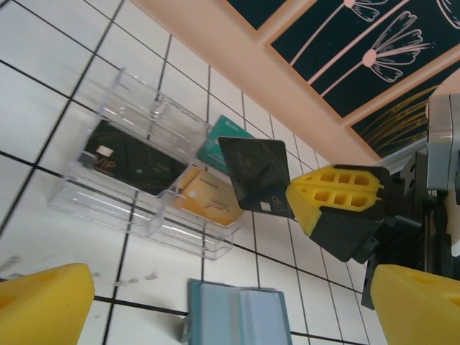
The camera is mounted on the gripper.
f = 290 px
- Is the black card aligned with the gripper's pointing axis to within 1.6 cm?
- No
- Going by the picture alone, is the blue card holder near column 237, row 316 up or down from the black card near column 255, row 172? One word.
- Down
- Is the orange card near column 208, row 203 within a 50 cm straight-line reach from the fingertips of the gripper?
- Yes
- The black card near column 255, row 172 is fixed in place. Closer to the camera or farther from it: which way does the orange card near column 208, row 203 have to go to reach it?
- Closer
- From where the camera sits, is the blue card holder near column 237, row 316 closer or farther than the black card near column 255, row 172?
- Farther
